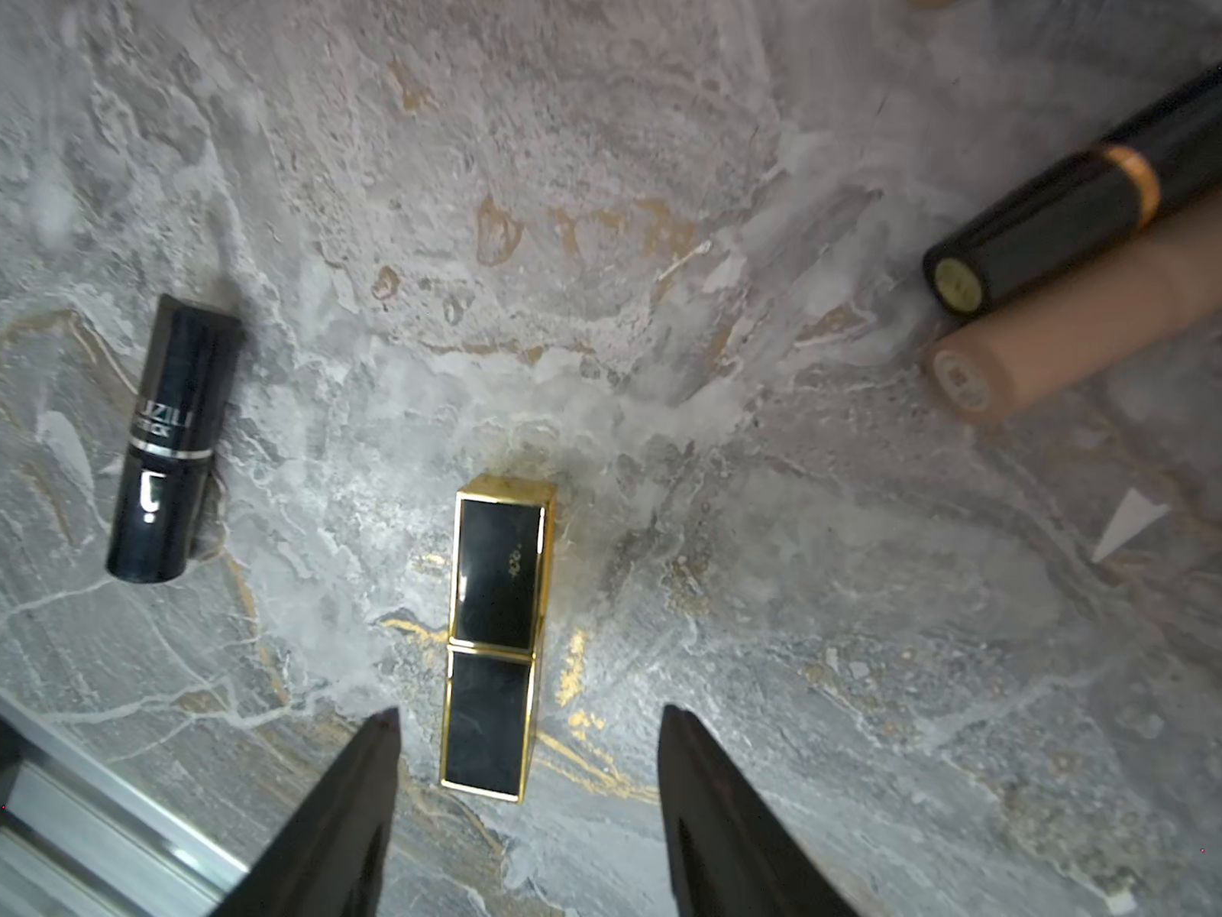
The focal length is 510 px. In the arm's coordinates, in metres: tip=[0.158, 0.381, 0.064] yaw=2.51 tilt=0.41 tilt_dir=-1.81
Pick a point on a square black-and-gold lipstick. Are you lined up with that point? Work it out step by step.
Square black-and-gold lipstick: pixel (502, 635)
Spot straight below the gripper: (583, 628)
Gap right in the image ~ -0.018 m
Gap up in the image ~ 0.006 m
Image right, in the arm's axes = (cos(yaw), sin(yaw)) = (cos(2.51), sin(2.51)) = (-0.807, 0.590)
Image up, in the arm's axes = (-sin(yaw), cos(yaw)) = (-0.590, -0.807)
Move = gap right * image right + gap up * image up = -0.018 * (-0.807, 0.590) + 0.006 * (-0.590, -0.807) = (0.011, -0.015) m
Target = tip + move = (0.158, 0.381) + (0.011, -0.015) = (0.169, 0.366) m
Length of the move = sqrt(0.011**2 + (-0.015)**2) = 0.019 m
Lined up (within 0.02 m)? 0.019 < 0.02, so yes
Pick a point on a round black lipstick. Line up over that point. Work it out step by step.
Round black lipstick: pixel (172, 436)
Spot straight below the gripper: (583, 628)
Gap right in the image ~ -0.112 m
Gap up in the image ~ 0.050 m
Image right, in the arm's axes = (cos(yaw), sin(yaw)) = (cos(2.51), sin(2.51)) = (-0.807, 0.590)
Image up, in the arm's axes = (-sin(yaw), cos(yaw)) = (-0.590, -0.807)
Move = gap right * image right + gap up * image up = -0.112 * (-0.807, 0.590) + 0.050 * (-0.590, -0.807) = (0.061, -0.106) m
Target = tip + move = (0.158, 0.381) + (0.061, -0.106) = (0.219, 0.275) m
Length of the move = sqrt(0.061**2 + (-0.106)**2) = 0.122 m
Already lined up (within 0.02 m)? 0.122 >= 0.02, so no
